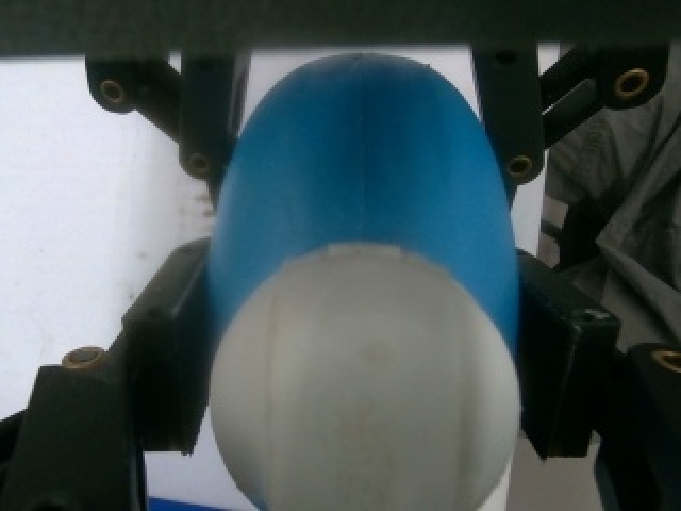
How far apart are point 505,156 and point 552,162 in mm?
453

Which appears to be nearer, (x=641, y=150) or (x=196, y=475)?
(x=196, y=475)

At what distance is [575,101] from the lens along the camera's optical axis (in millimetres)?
80

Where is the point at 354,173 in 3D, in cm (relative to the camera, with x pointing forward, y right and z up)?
(6.0, 0.2, 1.1)

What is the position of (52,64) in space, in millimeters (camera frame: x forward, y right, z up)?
(330, -218, 144)

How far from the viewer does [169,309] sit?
69 millimetres

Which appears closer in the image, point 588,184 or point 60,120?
point 60,120

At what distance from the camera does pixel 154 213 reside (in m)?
0.34

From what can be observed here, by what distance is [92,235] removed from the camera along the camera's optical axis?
1.095ft

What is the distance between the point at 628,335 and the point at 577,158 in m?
0.17

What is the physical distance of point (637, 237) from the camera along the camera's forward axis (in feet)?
1.56

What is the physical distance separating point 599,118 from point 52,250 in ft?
1.62

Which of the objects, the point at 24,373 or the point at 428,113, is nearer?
the point at 428,113

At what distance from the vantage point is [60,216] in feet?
1.09

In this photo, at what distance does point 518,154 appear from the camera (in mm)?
84

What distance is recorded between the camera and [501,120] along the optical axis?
7.9 centimetres

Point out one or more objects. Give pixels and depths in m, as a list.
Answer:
- white cap (364, 373): 0.046 m

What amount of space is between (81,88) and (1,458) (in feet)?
1.13
